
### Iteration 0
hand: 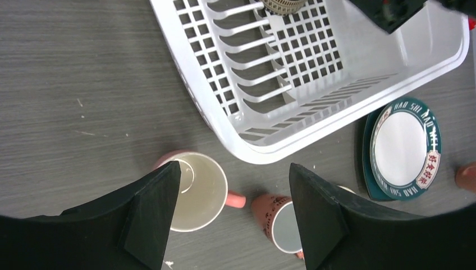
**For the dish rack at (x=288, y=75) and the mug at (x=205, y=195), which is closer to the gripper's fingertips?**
The mug.


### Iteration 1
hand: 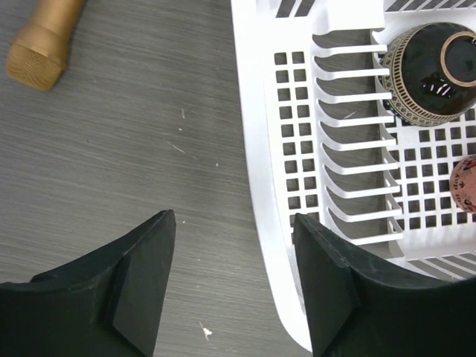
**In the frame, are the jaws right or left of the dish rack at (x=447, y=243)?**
Left.

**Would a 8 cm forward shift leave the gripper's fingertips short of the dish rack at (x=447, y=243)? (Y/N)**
Y.

